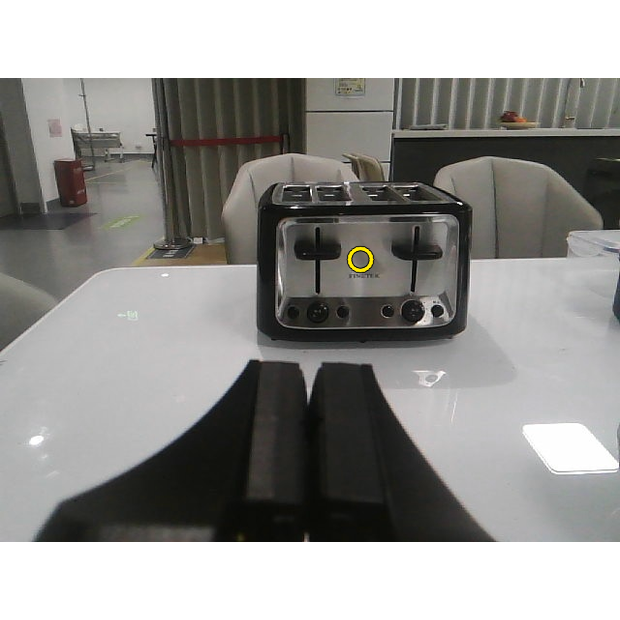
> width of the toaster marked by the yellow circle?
Looks like 254mm.
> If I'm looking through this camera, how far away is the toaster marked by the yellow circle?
Estimated at 562mm.
